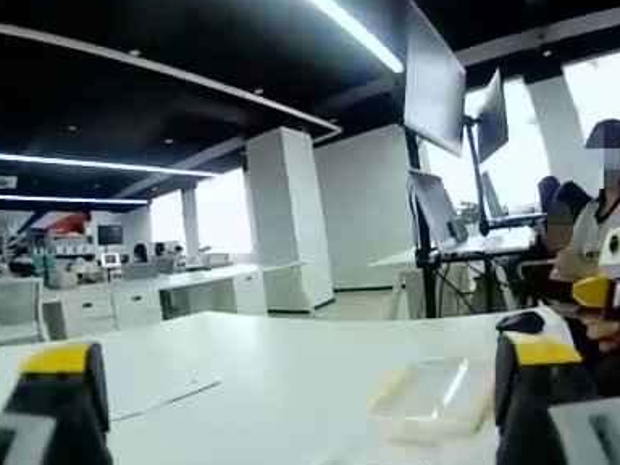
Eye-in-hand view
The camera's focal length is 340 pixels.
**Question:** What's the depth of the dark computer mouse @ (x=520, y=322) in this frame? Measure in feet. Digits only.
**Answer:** 1.7

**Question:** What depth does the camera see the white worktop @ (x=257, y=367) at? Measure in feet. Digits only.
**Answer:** 2.1

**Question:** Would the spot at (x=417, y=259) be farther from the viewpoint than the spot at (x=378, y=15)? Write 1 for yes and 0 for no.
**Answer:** 0

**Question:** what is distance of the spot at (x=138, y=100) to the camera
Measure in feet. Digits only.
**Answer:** 10.4

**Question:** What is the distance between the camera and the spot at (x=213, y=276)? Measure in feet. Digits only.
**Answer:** 10.3

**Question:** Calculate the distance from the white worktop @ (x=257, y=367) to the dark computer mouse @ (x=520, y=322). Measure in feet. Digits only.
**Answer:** 1.7

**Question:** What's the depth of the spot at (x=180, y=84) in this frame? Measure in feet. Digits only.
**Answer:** 10.2

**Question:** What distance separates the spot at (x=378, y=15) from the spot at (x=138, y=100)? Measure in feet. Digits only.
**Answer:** 8.7

